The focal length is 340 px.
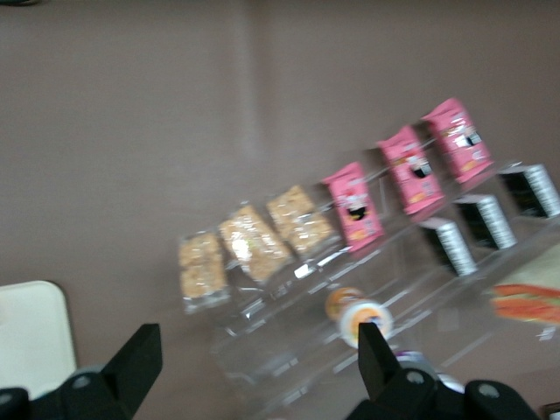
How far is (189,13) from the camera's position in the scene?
0.54 meters

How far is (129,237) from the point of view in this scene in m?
0.53

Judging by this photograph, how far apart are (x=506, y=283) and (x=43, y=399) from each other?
0.47 metres

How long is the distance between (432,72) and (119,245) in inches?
23.38

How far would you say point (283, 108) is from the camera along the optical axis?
551 mm

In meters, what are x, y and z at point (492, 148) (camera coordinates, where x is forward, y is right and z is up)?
(0.587, 0.365, 0.109)

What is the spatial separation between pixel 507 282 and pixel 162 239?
0.48m

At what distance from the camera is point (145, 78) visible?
0.53 meters

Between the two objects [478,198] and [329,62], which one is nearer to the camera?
[478,198]

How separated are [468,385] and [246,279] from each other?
0.47 m

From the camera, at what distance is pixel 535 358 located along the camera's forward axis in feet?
1.96

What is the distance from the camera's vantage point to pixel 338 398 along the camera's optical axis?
562mm

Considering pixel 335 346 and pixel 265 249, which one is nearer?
pixel 265 249

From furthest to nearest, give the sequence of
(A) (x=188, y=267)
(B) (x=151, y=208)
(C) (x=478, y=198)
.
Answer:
(B) (x=151, y=208)
(A) (x=188, y=267)
(C) (x=478, y=198)

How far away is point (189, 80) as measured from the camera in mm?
536

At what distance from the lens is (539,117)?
1.955 feet

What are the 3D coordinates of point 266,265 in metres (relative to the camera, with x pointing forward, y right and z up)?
(0.500, -0.026, -0.081)

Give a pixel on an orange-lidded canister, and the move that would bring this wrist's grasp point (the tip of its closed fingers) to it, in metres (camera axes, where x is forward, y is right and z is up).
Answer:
[357, 316], offset (0.233, 0.095, -0.069)
